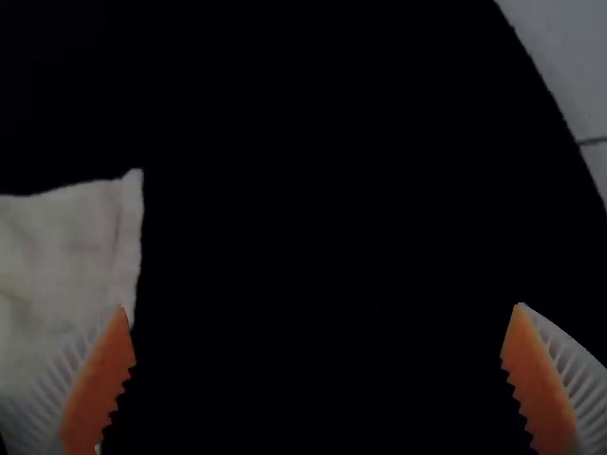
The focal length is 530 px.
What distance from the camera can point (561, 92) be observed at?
1.012 ft

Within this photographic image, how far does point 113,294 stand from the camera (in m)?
0.285

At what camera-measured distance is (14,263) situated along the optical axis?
0.306m

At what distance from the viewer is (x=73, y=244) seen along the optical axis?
0.307 metres

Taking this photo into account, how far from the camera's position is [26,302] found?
0.293 meters

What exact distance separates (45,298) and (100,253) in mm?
49

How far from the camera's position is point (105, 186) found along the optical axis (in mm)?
322

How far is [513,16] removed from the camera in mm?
349

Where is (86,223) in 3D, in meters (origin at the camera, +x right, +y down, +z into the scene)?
(-0.145, -0.009, 0.312)

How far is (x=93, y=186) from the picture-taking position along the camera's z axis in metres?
0.324

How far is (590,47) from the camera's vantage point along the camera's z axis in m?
0.324

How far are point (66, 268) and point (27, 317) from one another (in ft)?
0.145

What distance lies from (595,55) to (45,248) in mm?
422

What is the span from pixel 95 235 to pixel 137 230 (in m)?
0.032

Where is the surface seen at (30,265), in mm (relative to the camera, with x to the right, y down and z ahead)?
(-188, 19, 305)

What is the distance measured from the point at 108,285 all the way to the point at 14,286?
81 millimetres

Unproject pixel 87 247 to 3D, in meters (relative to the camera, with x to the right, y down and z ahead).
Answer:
(-0.140, 0.007, 0.304)

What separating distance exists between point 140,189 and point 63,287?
81 millimetres
